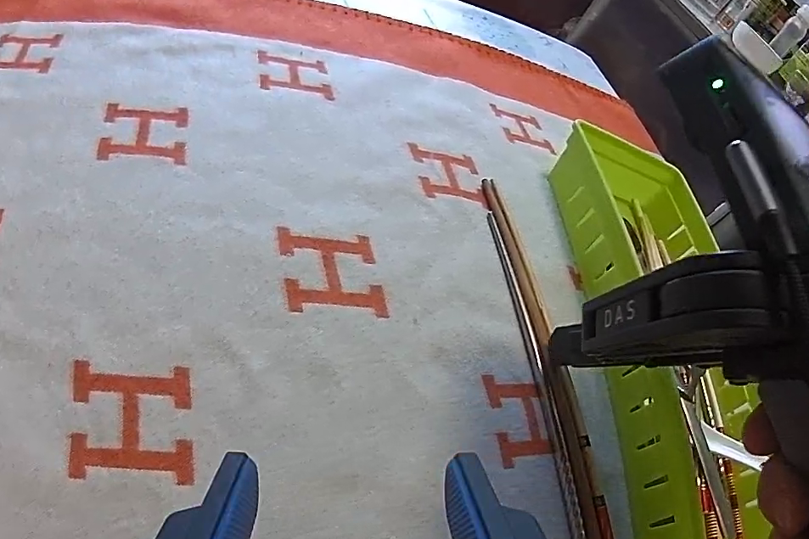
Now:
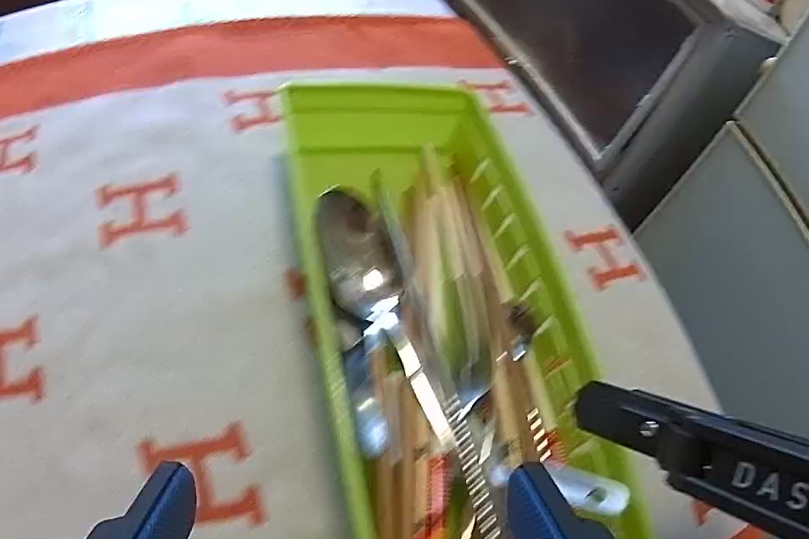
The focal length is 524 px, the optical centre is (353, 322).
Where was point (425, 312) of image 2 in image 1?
hidden
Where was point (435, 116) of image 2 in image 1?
[649, 181]
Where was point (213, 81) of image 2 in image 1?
[477, 89]
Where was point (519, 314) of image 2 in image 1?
hidden
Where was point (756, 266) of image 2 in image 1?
hidden
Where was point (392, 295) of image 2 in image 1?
hidden
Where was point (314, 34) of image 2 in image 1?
[538, 79]
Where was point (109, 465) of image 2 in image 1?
[457, 392]
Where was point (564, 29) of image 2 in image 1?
[659, 128]
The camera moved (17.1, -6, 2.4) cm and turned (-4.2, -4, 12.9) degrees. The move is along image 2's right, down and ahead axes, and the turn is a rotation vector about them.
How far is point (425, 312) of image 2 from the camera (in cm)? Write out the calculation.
Match in image 1: hidden, so can't triangulate
Depth ≈ 24.0 cm
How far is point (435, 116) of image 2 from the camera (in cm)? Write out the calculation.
Match in image 1: (649, 181)
Lens distortion: too large to triangulate
Depth ≈ 29.8 cm
